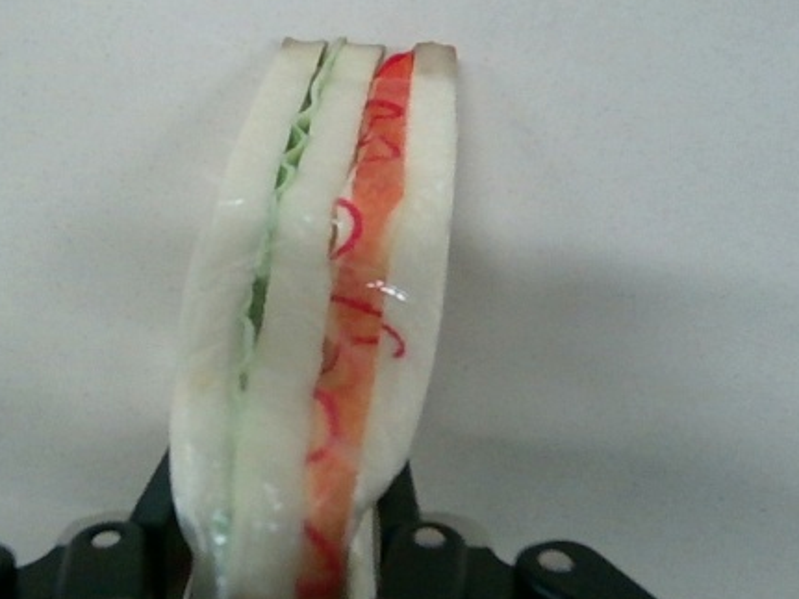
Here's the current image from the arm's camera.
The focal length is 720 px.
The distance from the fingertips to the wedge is 5 cm.
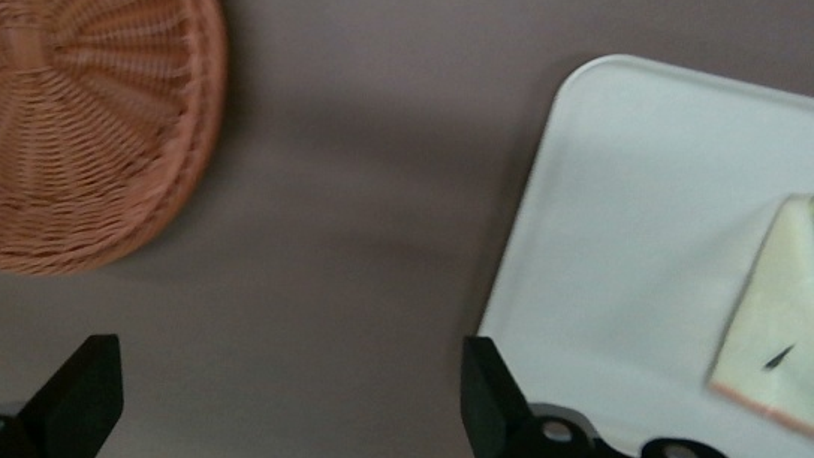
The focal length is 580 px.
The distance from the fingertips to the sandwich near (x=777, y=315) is 36 cm.
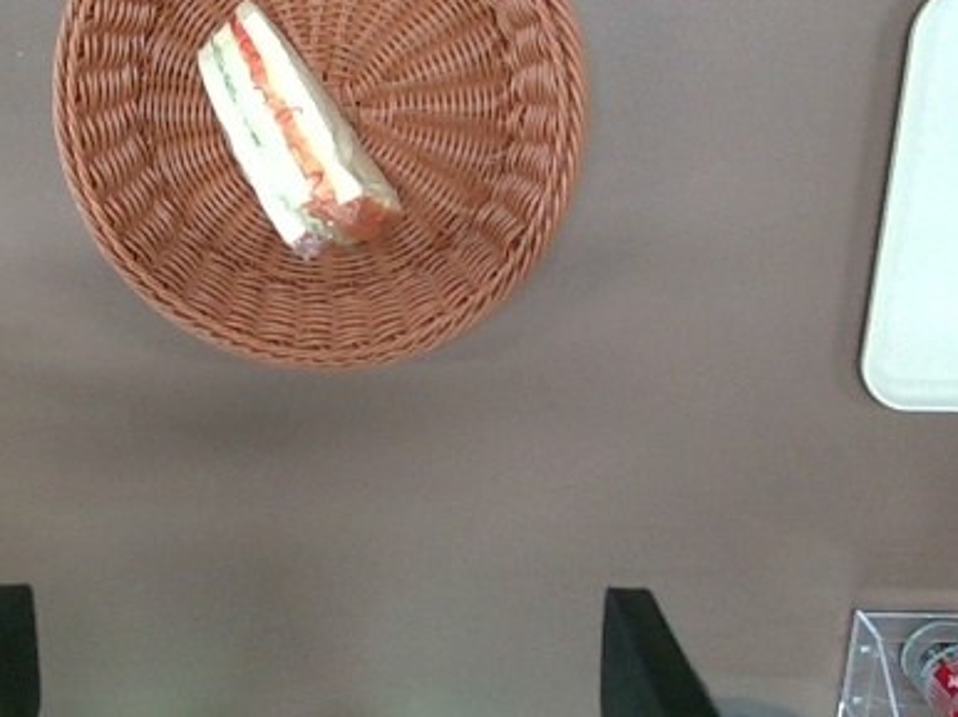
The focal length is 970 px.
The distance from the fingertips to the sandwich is 35 cm.
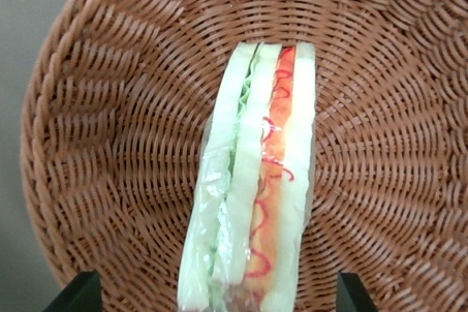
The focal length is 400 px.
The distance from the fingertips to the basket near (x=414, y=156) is 16 cm.
